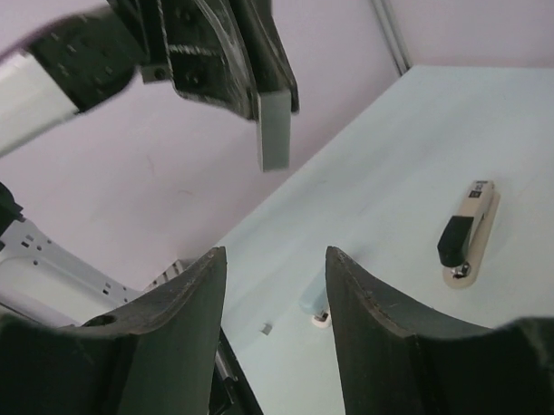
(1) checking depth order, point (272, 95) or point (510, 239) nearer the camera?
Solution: Pretty sure it's point (272, 95).
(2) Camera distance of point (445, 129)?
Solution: It's about 63.2 cm away.
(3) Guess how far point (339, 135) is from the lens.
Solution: The camera is 82.6 cm from point (339, 135).
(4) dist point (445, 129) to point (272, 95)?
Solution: 57.8 cm
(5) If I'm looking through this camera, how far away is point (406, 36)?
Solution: The depth is 81.3 cm.
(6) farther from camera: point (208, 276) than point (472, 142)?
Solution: no
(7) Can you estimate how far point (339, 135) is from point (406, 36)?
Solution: approx 27.2 cm
